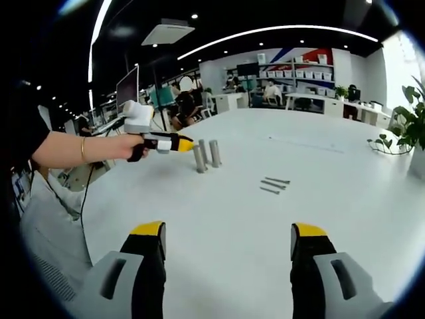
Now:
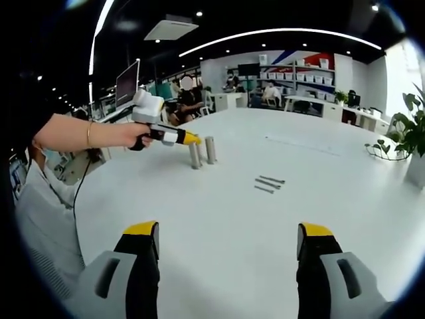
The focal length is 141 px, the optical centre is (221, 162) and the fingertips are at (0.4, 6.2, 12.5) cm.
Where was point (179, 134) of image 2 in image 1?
[173, 141]
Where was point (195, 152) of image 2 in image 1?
[200, 156]
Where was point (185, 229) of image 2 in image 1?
[192, 232]
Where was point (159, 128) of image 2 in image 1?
[152, 137]
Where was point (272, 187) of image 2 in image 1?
[277, 188]
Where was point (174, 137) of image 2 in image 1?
[168, 145]
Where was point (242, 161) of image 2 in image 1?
[246, 163]
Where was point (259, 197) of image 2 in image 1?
[264, 199]
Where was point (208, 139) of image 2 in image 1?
[212, 142]
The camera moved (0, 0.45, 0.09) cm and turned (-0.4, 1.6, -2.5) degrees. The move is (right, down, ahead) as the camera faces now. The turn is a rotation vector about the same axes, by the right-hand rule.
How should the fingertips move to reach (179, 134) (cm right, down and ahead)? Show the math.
In image 1: (173, 141)
Lens distortion: small
Corrected for the turn = (173, 141) rotated by (0.4, -1.6, 2.5) degrees = (170, 138)
Shift in x = 170 − 179 = -9 px, too small to triangulate
Estimated depth ≈ 29.8 cm
Right of the camera ≈ -9.3 cm
Down from the camera ≈ -6.2 cm
Offset = (right, down, depth) − fingertips = (-9.3, -6.2, 29.8) − (0.4, 6.2, 12.5) = (-9.7, -12.4, 17.3) cm
Between the fingers? no
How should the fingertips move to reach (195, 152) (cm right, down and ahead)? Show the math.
In image 1: (200, 156)
Lens distortion: small
Corrected for the turn = (200, 156) rotated by (0.4, -1.6, 2.5) degrees = (196, 154)
Shift in y = 154 − 152 = 2 px, too small to triangulate
Estimated depth ≈ 31.2 cm
Right of the camera = (x − centre x) × depth / focal length = (195 − 221) × 31.2 / 141 = -5.8 cm
Down from the camera = (y − centre y) × depth / focal length = (152 − 162) × 31.2 / 141 = -2.2 cm
Offset = (right, down, depth) − fingertips = (-5.8, -2.2, 31.2) − (0.4, 6.2, 12.5) = (-6.2, -8.4, 18.7) cm
Between the fingers? no
